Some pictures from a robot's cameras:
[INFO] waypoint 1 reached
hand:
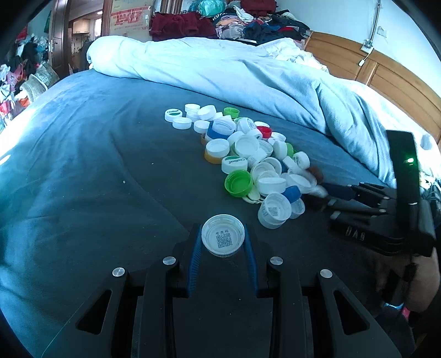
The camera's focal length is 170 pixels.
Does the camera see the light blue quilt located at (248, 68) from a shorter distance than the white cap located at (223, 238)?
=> No.
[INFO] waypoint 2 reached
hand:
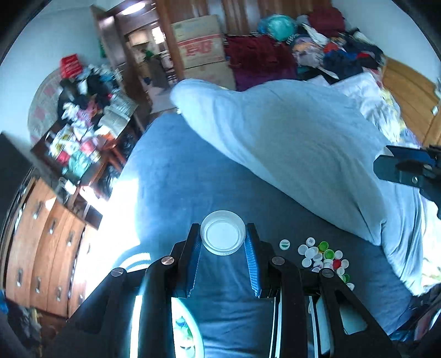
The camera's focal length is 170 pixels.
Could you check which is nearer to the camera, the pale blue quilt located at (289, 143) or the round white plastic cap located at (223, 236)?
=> The round white plastic cap.
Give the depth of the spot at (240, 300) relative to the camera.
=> 37.6 centimeters.
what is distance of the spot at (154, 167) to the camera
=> 74.9 centimeters.
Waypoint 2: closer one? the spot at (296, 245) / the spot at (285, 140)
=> The spot at (296, 245).
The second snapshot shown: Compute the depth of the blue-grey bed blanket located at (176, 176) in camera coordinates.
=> 69.0 centimeters.
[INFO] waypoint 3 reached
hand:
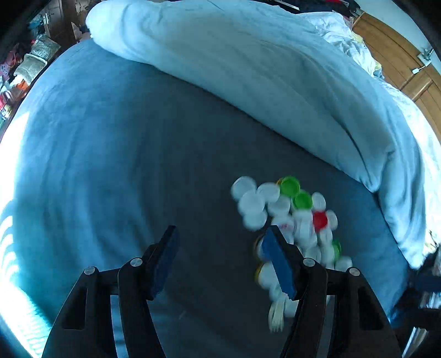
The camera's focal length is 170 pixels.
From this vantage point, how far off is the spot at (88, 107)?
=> 21.1 centimeters.
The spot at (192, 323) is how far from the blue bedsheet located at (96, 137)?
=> 27.4 centimeters.
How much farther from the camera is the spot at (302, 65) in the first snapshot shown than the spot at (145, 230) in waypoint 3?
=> 26.4 centimeters.
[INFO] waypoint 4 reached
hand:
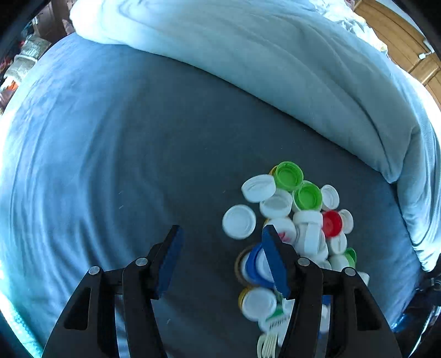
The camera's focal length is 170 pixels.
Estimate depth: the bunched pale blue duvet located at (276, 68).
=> 14.2 centimeters.
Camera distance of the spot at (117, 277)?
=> 6.4 centimeters.
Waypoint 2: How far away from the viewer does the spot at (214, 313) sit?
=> 36.0 centimeters.
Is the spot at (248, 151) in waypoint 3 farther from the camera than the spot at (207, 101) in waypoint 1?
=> No.
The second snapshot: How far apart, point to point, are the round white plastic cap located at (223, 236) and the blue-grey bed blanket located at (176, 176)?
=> 61.2 centimeters.
